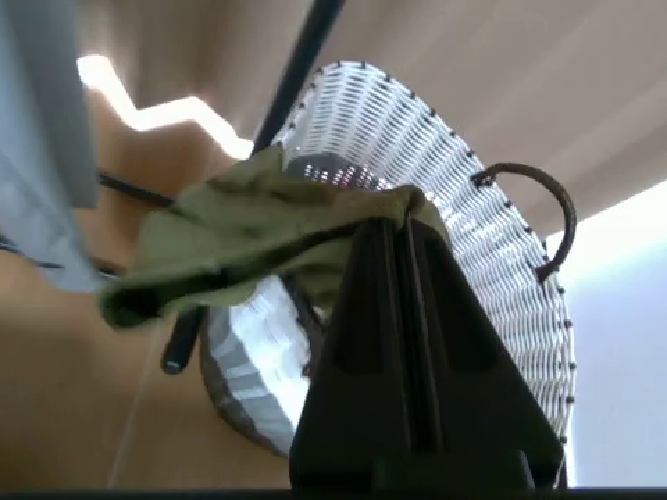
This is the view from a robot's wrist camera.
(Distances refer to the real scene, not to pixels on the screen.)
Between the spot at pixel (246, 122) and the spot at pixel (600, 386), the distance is 33.7 in.
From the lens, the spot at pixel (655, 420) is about 29.3 in away.
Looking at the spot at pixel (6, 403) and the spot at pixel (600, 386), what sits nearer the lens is the spot at pixel (6, 403).
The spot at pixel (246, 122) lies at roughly 34.2 in from the camera.
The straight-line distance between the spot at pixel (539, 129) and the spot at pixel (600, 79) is 5.7 in.
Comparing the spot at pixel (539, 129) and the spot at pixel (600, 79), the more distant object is the spot at pixel (539, 129).
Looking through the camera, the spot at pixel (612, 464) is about 31.2 in away.
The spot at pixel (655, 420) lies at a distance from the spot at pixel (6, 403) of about 40.3 in.
